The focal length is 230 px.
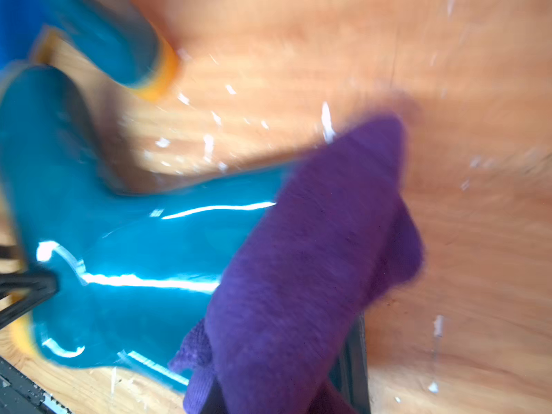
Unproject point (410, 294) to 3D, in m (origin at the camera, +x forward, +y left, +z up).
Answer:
(0.158, -0.085, -0.053)

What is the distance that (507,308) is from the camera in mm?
146

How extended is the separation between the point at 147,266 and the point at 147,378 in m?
0.11

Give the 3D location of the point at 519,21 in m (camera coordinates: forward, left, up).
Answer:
(0.157, -0.149, 0.107)

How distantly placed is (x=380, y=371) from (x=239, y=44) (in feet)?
0.87

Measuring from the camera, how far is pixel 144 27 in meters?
0.18

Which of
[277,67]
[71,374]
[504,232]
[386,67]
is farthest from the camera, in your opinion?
[71,374]

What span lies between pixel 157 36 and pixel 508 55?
0.842 ft

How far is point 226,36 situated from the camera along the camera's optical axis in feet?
0.70

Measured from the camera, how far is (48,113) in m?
0.18

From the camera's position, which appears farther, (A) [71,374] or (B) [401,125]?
(A) [71,374]

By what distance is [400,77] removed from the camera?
0.17 m

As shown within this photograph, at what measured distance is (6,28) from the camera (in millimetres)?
220

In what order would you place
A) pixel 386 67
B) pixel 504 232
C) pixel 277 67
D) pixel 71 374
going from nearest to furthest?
pixel 504 232, pixel 386 67, pixel 277 67, pixel 71 374

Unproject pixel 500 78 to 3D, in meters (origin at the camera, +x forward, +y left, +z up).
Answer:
(0.157, -0.137, 0.074)

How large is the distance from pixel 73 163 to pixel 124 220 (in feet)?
0.22

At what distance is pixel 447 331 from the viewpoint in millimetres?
152

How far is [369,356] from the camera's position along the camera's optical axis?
16.1 centimetres

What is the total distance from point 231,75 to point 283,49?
0.05m

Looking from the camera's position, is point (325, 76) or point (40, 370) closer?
point (325, 76)

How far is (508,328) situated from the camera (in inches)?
5.71

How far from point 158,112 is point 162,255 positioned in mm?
140

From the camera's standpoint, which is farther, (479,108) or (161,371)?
(161,371)
